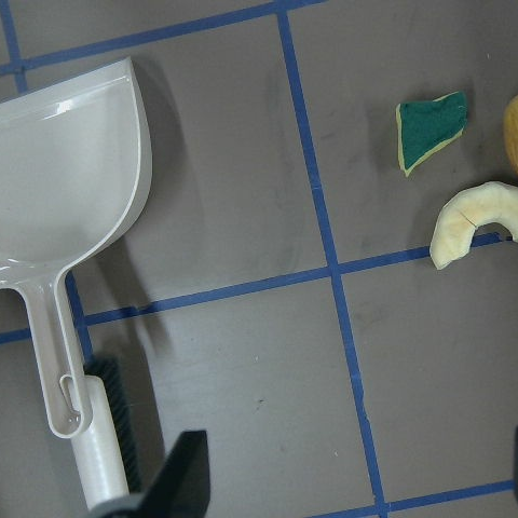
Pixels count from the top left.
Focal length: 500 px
<question>From the camera's perspective, if the gripper moves sideways to knock the brush handle located at (96, 447) aside, is the gripper side closest to the brush handle located at (96, 447) its right or left?</question>
<answer>left</answer>
<question>Which direction, left or right, do you sweep the dustpan handle located at (55, 339) to get it closer to the gripper, as the camera sees it?</question>
<answer>right</answer>
<question>Should the camera pan left to bring the dustpan handle located at (55, 339) to the centre of the shot?</question>
<answer>yes</answer>
